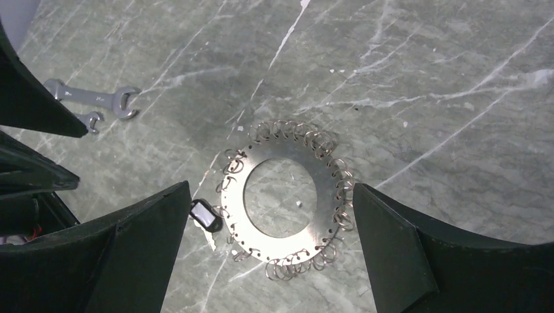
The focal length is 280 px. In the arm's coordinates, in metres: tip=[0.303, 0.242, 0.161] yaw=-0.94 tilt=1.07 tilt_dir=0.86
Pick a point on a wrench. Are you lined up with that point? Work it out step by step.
Wrench: pixel (112, 101)
Going straight down, the gripper lands at: (333, 194)
Gap right in the image ≈ -0.315 m
Gap up in the image ≈ 0.136 m
Image right, in the arm's axes = (cos(yaw), sin(yaw)) = (cos(-0.94), sin(-0.94)) = (0.590, -0.808)
Image up, in the arm's axes = (-sin(yaw), cos(yaw)) = (0.808, 0.590)
Move = gap right * image right + gap up * image up = -0.315 * (0.590, -0.808) + 0.136 * (0.808, 0.590) = (-0.076, 0.335) m
Target = tip + move = (0.303, 0.242) + (-0.076, 0.335) = (0.227, 0.577) m
Length of the move = sqrt((-0.076)^2 + 0.335^2) = 0.344 m
Lined up (within 0.02 m)? 0.344 >= 0.02, so no
